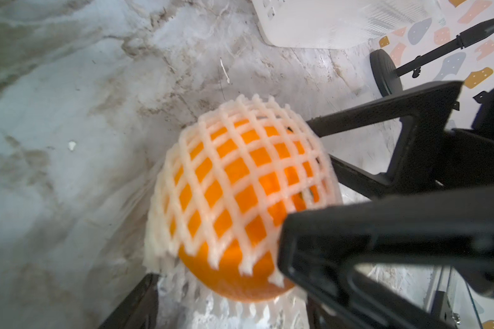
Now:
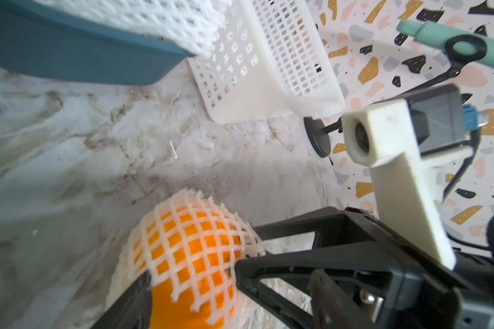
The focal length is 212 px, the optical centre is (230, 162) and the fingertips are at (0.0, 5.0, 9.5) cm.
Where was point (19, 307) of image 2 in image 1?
[60, 228]
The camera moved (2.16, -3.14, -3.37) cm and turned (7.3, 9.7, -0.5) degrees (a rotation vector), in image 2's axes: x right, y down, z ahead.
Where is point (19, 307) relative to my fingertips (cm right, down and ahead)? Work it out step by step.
In image 1: (60, 228)
Lens distortion: small
With the camera's turn undone = (60, 228) rotated by (-7.3, -9.7, 0.5) degrees = (-23, 273)
Disparity in x = -23 - 19 = -42 px
Pixels from centre = -23 - 230 = -253 px
Depth = (focal length × move right - pixels from centre × move ahead) / disparity = (212 × 2.16 - (-253) × (-3.37)) / (-42) = (457.92 - 852.61) / (-42) = -394.69 / (-42) = 9.4 cm
Right of the camera ≈ -9.4 cm
Down from the camera ≈ 6.0 cm
From the fingertips = (right, down, depth) - fingertips = (-9.4, 6.0, 9.4) - (0.0, 5.0, 9.5) = (-9.4, 1.0, -0.1) cm
Between the fingers? no
